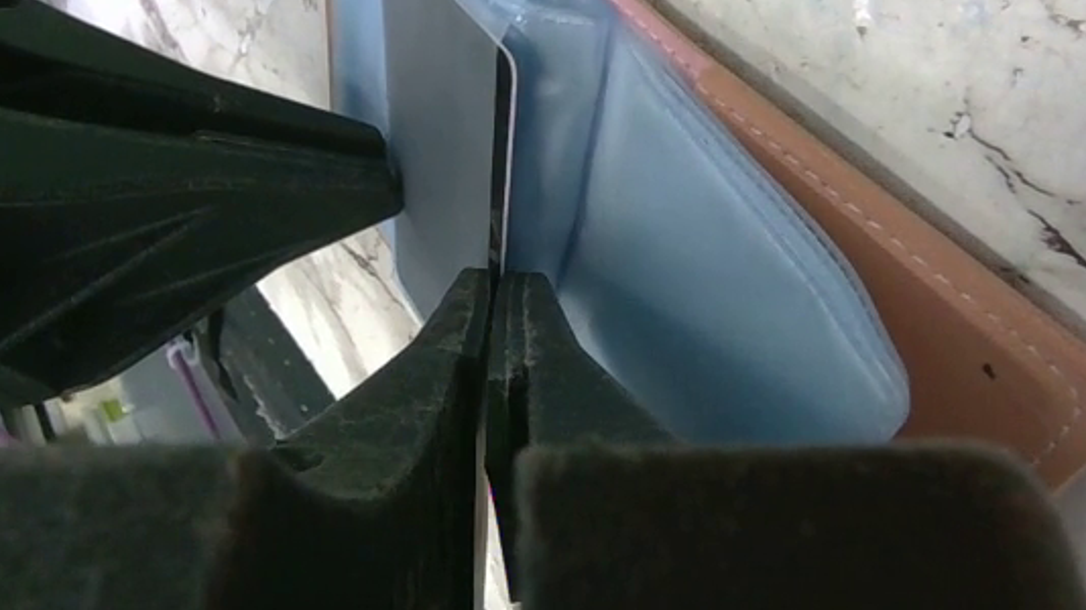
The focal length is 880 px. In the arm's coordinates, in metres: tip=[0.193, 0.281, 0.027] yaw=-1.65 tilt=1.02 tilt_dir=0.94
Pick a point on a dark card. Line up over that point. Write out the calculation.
Dark card: at (444, 118)
Spot straight below the gripper: (575, 258)
Error right in the image ≈ -0.022 m
Error up in the image ≈ 0.022 m
Image right, in the arm's axes = (cos(yaw), sin(yaw)) = (cos(-1.65), sin(-1.65)) = (-0.079, -0.997)
Image up, in the arm's axes = (-sin(yaw), cos(yaw)) = (0.997, -0.079)
Move = error right × image right + error up × image up = -0.022 × (-0.079, -0.997) + 0.022 × (0.997, -0.079) = (0.024, 0.020) m
Target = tip + move = (0.193, 0.281) + (0.024, 0.020) = (0.217, 0.301) m
Length of the move = √(0.024² + 0.020²) = 0.031 m
Lined up before the move (within 0.02 m)? 0.031 ≥ 0.02, so no
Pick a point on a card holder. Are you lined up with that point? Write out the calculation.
Card holder: at (977, 334)
Spot straight below the gripper: (575, 258)
Error right in the image ≈ 0.072 m
Error up in the image ≈ 0.024 m (measured in the arm's xy plane; from this camera angle, the point appears below the landing spot)
Image right, in the arm's axes = (cos(yaw), sin(yaw)) = (cos(-1.65), sin(-1.65)) = (-0.079, -0.997)
Image up, in the arm's axes = (-sin(yaw), cos(yaw)) = (0.997, -0.079)
Move = error right × image right + error up × image up = 0.072 × (-0.079, -0.997) + 0.024 × (0.997, -0.079) = (0.018, -0.074) m
Target = tip + move = (0.193, 0.281) + (0.018, -0.074) = (0.211, 0.207) m
Length of the move = √(0.018² + (-0.074)²) = 0.076 m
Lined up (within 0.02 m)? 0.076 ≥ 0.02, so no
